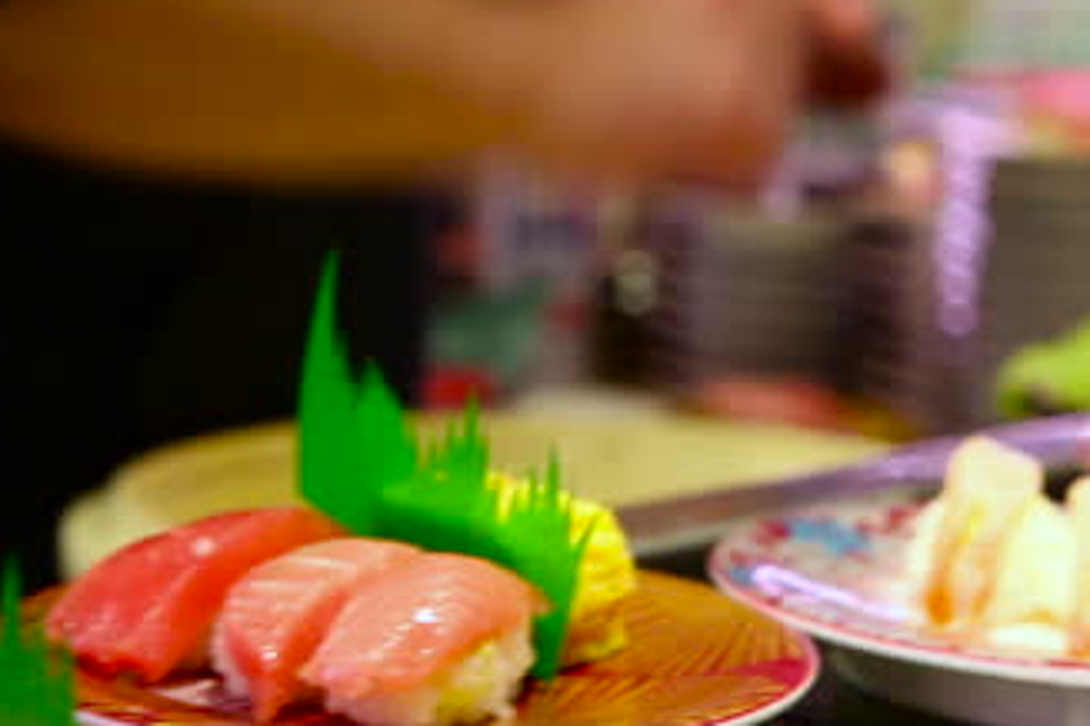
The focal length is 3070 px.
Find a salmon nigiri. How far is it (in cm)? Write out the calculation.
Position in the image: (175, 587)
Edge pixels: (71, 647), (311, 511)
Size in pixels = sqrt((311 - 71)^2 + (647 - 511)^2) = 276 px
Actual size ≈ 5.5 cm
Distance = focal length * actual size / size in pixels = 3070 * 5.5 / 276 = 61.2 cm
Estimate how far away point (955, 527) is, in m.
0.672
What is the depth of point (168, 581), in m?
0.613
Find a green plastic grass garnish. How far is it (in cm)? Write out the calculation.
Position in the image: (431, 481)
Edge pixels: (305, 377), (575, 597)
Size in pixels = sqrt((575 - 305)^2 + (597 - 377)^2) = 348 px
Actual size ≈ 7.2 cm
Distance = focal length * actual size / size in pixels = 3070 * 7.2 / 348 = 63.5 cm
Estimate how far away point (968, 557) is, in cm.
66.8
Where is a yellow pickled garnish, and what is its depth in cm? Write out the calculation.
Position in the image: (595, 577)
Edge pixels: (578, 497), (608, 654)
Size in pixels = sqrt((608 - 578)^2 + (654 - 497)^2) = 160 px
Actual size ≈ 3.3 cm
Distance = focal length * actual size / size in pixels = 3070 * 3.3 / 160 = 63.3 cm
